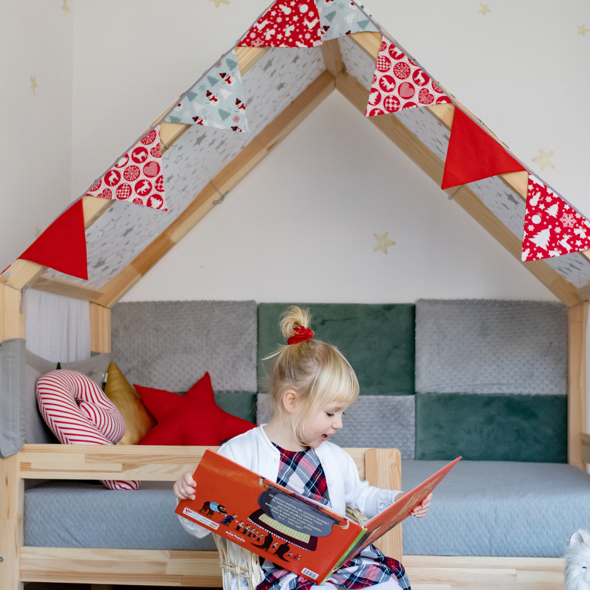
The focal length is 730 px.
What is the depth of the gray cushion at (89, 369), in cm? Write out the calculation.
Endpoints: (29, 349), (29, 443)
Real size: about 24.1 cm
Apparent size = 443 - 349 = 94 px
Distance = focal length * real size / apparent size = 730 * 24.1 / 94 = 187.2 cm
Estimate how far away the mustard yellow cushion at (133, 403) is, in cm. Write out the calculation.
Endpoints: (110, 363), (152, 428)
Real size: about 24.1 cm
Apparent size = sqrt((152 - 110)^2 + (428 - 363)^2) = 77 px
Distance = focal length * real size / apparent size = 730 * 24.1 / 77 = 228.5 cm
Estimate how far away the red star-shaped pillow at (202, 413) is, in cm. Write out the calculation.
Endpoints: (143, 438), (255, 426)
Real size: about 34.8 cm
Apparent size = sqrt((255 - 143)^2 + (438 - 426)^2) = 113 px
Distance = focal length * real size / apparent size = 730 * 34.8 / 113 = 224.8 cm
